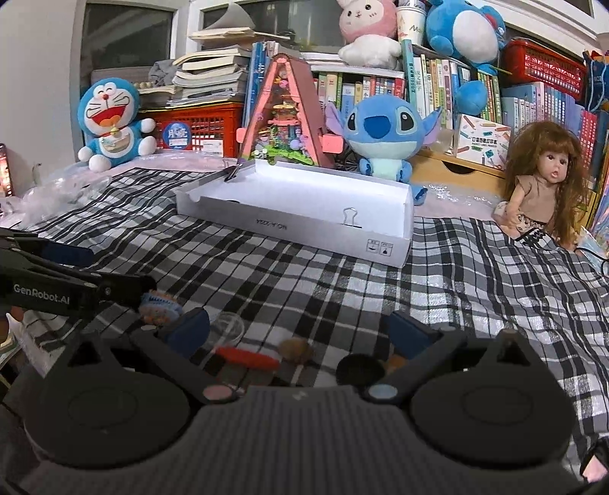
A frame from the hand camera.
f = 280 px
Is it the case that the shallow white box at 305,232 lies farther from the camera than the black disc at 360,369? yes
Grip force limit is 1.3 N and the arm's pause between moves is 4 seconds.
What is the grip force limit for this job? 1.3 N
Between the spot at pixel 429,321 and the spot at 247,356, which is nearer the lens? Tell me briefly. Going with the spot at 247,356.
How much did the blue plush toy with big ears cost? Can't tell from the photo.
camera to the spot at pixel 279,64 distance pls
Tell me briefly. Close to 44.2 cm.
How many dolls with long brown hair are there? There is one doll with long brown hair.
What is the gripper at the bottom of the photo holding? It doesn't appear to be holding anything.
